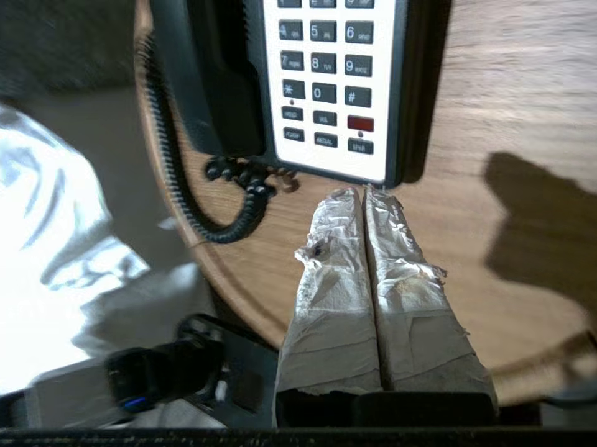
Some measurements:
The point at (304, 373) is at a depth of 72 millimetres.
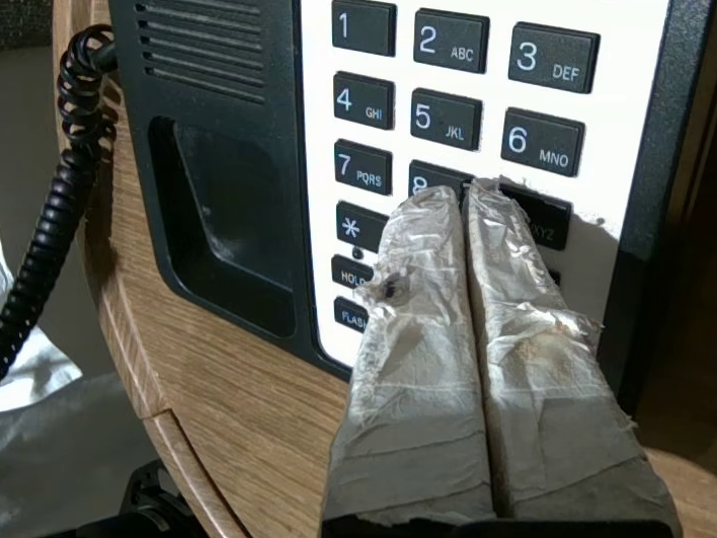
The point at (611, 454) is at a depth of 78 millimetres.
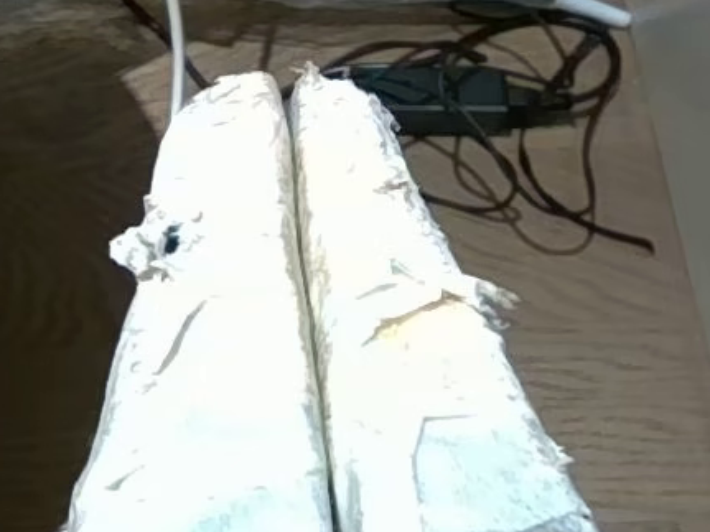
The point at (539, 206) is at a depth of 760 millimetres.
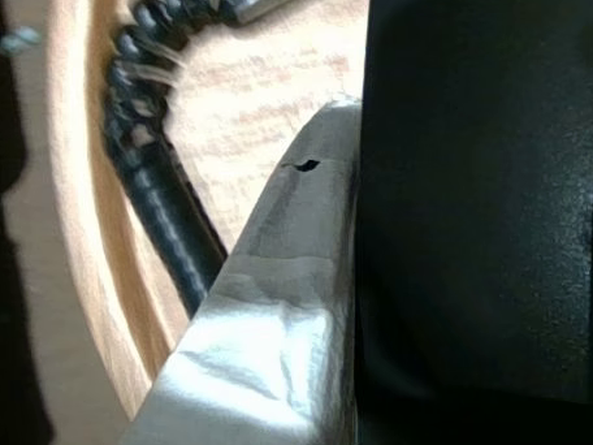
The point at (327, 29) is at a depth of 234 millimetres.
